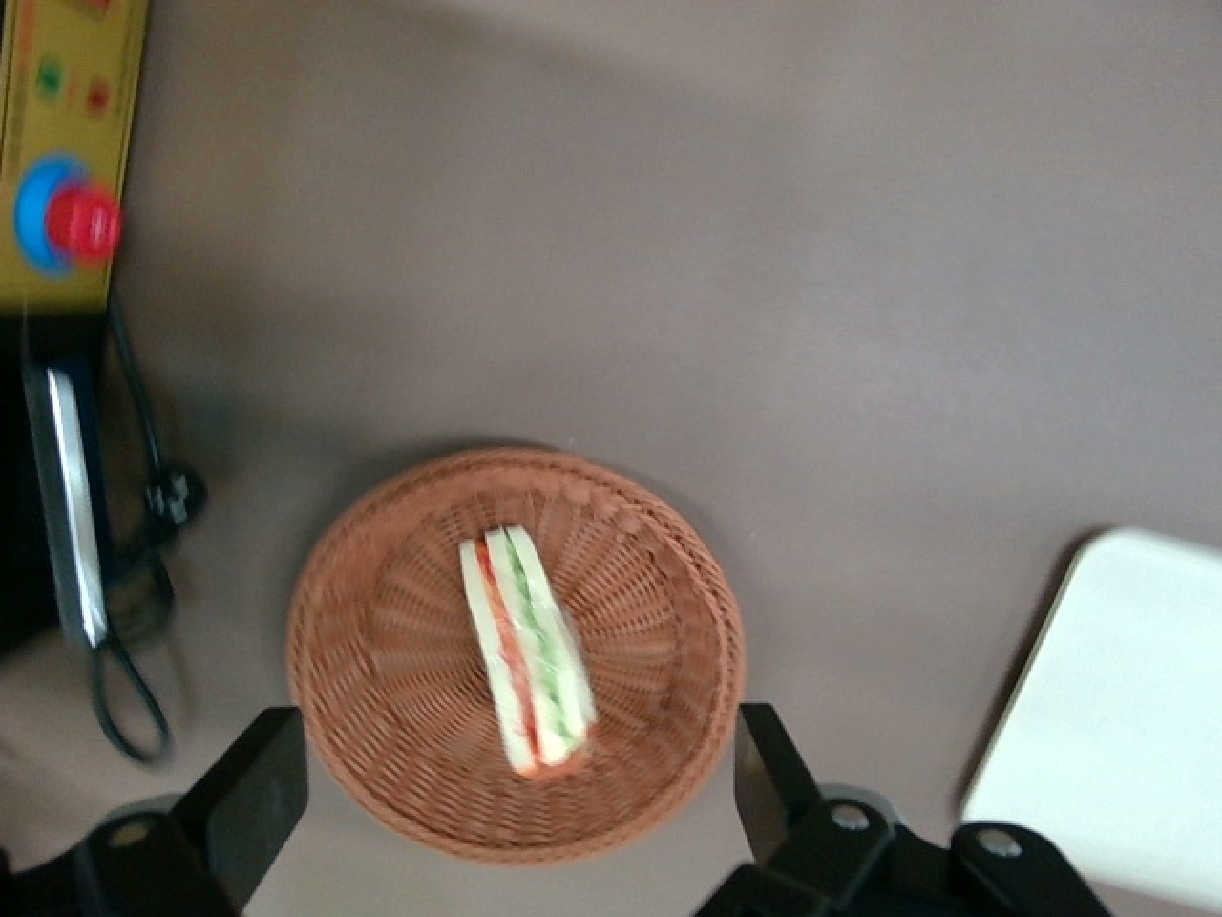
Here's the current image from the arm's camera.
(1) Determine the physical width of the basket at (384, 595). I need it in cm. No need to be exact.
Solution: 29 centimetres, roughly.
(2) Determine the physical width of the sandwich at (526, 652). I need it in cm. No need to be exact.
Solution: 6 centimetres, roughly.
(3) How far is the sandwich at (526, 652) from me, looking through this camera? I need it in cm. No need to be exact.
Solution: Roughly 44 centimetres from the viewpoint.
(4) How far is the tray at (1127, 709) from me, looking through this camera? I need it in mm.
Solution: Approximately 547 millimetres.
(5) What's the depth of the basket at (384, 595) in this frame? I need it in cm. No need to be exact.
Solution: 51 centimetres, roughly.
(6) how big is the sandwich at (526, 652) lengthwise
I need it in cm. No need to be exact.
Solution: I'd guess 15 centimetres.
